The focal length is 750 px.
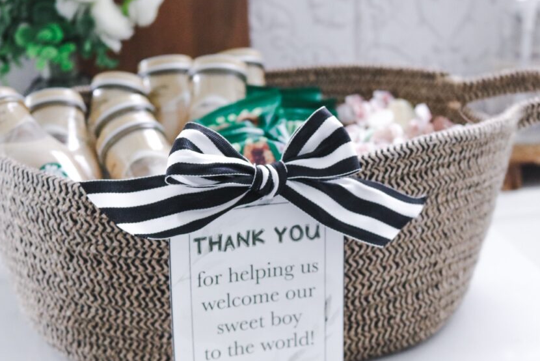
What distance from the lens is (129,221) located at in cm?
49

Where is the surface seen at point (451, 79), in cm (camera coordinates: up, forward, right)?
(11, 80, 19)

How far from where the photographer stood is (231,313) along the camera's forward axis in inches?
20.6

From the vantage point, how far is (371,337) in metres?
0.60

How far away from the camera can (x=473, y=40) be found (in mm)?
1153

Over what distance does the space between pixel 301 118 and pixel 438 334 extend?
0.78ft

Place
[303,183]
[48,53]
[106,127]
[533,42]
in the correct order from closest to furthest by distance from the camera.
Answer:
[303,183], [106,127], [48,53], [533,42]

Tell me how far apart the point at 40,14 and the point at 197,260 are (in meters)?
0.48

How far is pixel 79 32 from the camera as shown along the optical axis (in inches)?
33.9

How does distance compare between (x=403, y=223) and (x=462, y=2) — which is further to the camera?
(x=462, y=2)

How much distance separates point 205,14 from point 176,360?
60cm

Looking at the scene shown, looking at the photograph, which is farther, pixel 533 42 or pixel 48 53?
pixel 533 42

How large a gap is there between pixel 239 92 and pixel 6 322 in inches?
12.5

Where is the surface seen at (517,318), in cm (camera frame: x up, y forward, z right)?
(-13, 69, 23)

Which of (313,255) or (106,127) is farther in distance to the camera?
(106,127)

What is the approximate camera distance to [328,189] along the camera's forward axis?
0.51 meters

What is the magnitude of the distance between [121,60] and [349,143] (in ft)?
1.91

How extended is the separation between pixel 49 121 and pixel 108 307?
0.71 ft

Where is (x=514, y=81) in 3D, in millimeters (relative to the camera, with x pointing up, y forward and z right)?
(98, 748, 242)

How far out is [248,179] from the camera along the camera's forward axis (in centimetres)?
49

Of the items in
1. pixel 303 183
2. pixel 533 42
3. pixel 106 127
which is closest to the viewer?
pixel 303 183

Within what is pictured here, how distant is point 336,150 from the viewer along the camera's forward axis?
501mm

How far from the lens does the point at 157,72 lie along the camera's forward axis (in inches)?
30.4
